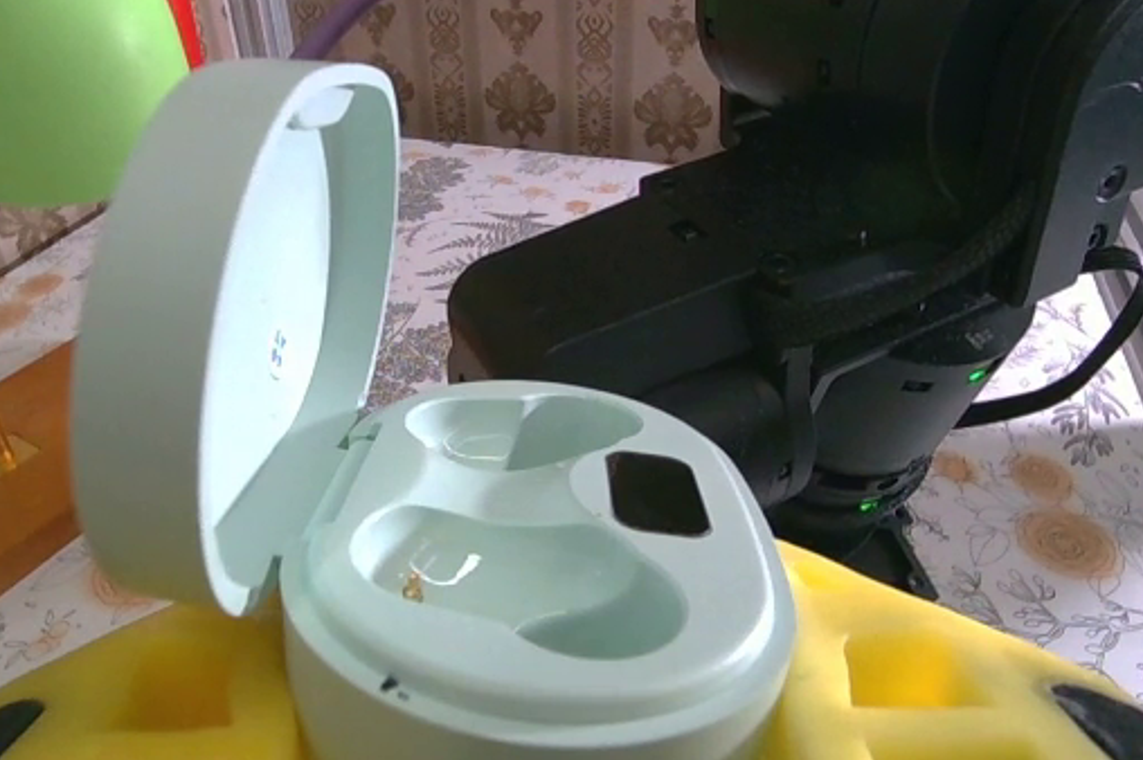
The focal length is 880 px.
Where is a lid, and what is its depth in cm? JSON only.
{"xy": [232, 261], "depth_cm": 5.4}
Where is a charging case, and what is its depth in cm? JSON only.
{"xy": [527, 583], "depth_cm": 6.7}
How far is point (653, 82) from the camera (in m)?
0.752
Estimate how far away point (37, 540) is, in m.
0.381
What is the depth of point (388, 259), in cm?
10.2
